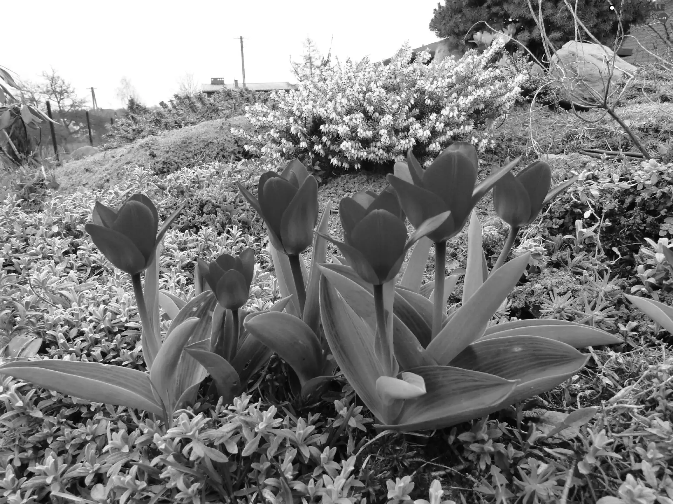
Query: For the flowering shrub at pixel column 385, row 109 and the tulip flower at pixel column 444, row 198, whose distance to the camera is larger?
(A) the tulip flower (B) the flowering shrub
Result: B
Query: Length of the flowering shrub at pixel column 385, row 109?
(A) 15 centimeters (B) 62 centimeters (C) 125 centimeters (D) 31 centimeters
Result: B
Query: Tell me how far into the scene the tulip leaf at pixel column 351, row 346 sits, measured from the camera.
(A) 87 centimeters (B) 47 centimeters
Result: B
